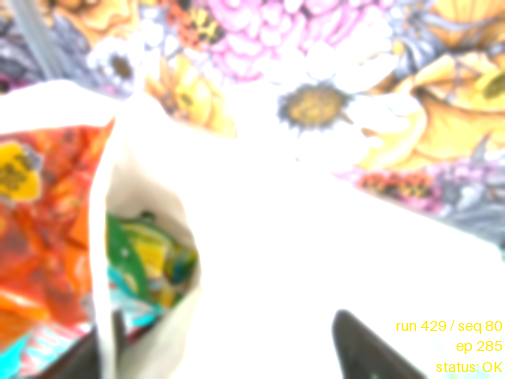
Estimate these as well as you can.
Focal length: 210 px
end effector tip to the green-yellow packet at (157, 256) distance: 0.169 meters.
